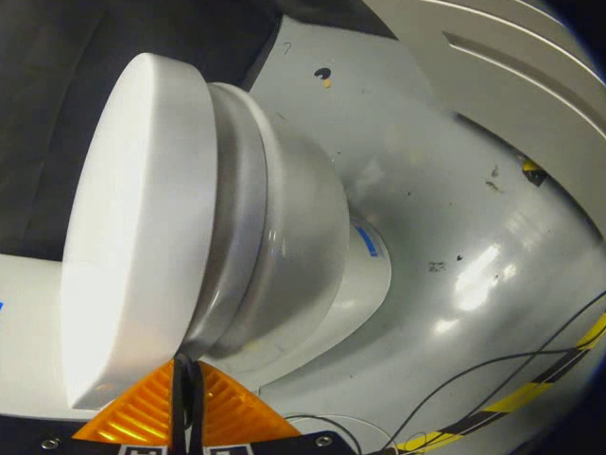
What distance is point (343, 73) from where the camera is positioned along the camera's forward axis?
66.8 cm

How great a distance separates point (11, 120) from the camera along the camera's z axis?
1.929 ft

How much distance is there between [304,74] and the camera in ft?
2.47

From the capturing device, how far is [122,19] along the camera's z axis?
1.969 feet

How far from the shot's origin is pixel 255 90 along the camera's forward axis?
2.903 feet

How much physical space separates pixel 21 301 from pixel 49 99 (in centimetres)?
73.3

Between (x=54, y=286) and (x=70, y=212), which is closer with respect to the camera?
(x=54, y=286)

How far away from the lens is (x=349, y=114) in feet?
2.09

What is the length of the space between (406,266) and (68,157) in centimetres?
101.5

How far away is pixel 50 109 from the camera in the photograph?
2.127 feet

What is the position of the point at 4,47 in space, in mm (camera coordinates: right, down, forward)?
(-792, -663, 433)

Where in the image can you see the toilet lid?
[136, 232]

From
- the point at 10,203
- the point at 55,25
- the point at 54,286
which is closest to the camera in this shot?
the point at 54,286

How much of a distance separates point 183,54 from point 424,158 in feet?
2.53

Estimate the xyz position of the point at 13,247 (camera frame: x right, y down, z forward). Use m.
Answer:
(-1.077, 0.085, 0.795)

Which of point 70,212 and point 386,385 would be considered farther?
point 70,212

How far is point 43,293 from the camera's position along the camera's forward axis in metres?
0.38

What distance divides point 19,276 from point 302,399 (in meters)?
0.59
